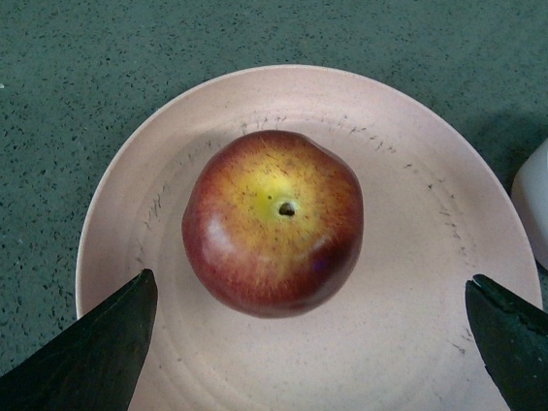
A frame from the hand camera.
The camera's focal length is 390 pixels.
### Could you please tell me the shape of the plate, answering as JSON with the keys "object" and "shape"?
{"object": "plate", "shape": "round"}

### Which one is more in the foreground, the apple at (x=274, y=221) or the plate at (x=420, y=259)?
The apple

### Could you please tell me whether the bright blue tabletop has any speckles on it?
The surface does have dark speckles, but it is a muted grey-green rather than bright blue.

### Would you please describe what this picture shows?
A red and yellow fruit that looks like an apple sits on a pale pink, scuffed plate on a speckled grey-green surface, with dark gripper fingers at the lower left and right and part of a white object at the right edge.

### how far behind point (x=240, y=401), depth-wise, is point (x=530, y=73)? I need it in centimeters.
12.9 cm

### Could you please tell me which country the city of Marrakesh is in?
Marrakesh is in Morocco.

